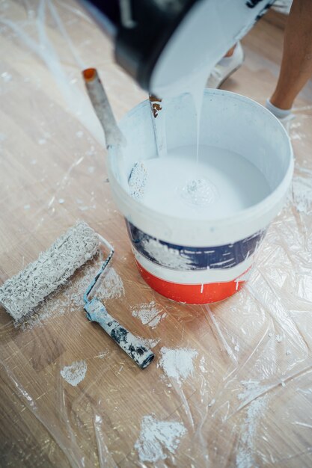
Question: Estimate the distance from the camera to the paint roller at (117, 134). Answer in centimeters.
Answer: Maybe 110 cm.

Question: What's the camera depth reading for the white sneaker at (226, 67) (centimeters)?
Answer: The camera is 162 cm from the white sneaker at (226, 67).

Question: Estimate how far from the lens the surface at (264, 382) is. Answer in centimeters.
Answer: Its depth is about 116 cm.

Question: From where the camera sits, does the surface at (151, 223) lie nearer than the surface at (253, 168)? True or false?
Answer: True

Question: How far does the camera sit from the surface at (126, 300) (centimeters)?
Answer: Around 127 cm.

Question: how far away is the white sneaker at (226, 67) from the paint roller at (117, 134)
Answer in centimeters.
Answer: My estimate is 63 cm.

